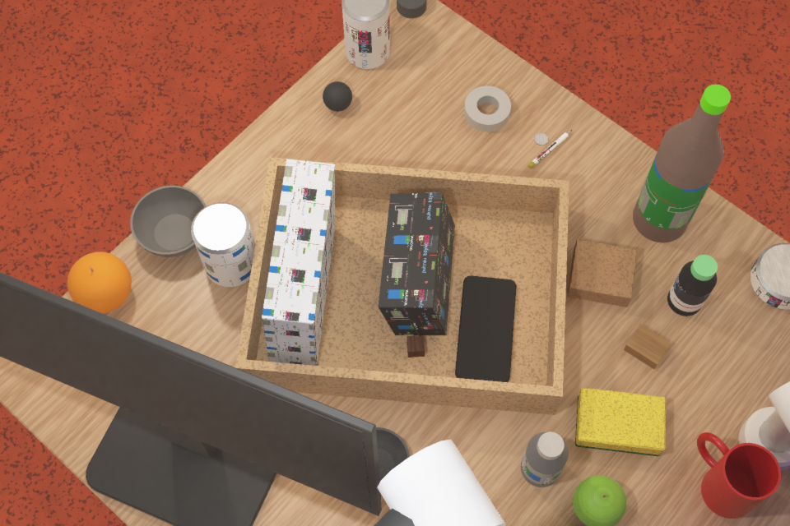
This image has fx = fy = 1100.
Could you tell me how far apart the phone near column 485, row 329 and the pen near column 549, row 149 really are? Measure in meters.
0.29
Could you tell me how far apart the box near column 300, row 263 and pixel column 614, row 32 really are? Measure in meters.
1.42
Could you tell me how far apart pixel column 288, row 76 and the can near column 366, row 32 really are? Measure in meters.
0.90
